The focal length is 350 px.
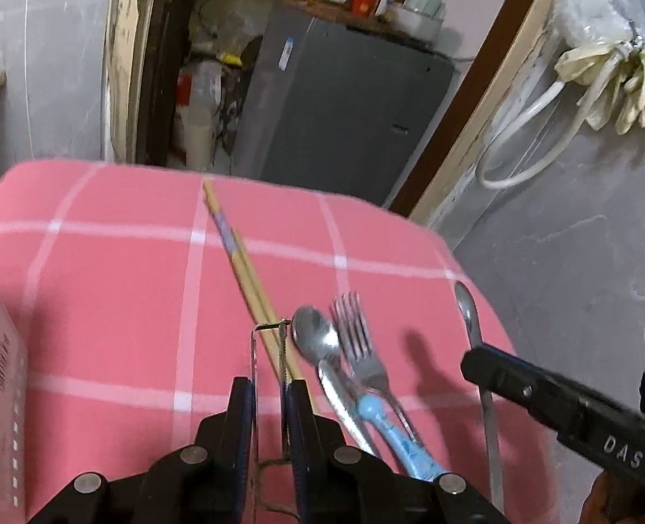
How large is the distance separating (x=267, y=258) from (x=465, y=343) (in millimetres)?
161

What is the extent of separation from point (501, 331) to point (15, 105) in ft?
2.576

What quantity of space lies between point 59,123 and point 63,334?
1.743 feet

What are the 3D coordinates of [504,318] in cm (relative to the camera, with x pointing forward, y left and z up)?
(70.3, -42.0, -11.5)

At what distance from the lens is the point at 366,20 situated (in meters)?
0.835

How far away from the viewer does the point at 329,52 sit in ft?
2.615

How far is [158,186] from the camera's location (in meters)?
0.246

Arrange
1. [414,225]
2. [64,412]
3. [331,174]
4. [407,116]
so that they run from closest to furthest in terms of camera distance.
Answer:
[64,412], [414,225], [407,116], [331,174]

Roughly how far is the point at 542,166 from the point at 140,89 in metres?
0.797

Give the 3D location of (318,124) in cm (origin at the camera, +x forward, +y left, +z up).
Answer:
(96.2, 0.1, 40.6)

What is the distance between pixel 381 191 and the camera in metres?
1.228

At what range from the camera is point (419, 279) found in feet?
0.894

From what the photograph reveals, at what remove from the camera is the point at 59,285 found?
0.162 metres

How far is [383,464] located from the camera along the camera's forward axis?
73 mm

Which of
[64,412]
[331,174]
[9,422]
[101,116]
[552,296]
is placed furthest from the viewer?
[331,174]

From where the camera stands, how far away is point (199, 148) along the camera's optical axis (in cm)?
144.5

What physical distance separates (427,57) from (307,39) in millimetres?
367

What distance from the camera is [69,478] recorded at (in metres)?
0.106

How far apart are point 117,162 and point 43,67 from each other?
252 millimetres

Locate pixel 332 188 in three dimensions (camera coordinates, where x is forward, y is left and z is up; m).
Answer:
(1.169, -0.037, 0.252)

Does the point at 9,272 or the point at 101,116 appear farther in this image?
the point at 101,116

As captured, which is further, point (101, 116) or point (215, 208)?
point (101, 116)

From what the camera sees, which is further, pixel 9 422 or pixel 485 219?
pixel 485 219
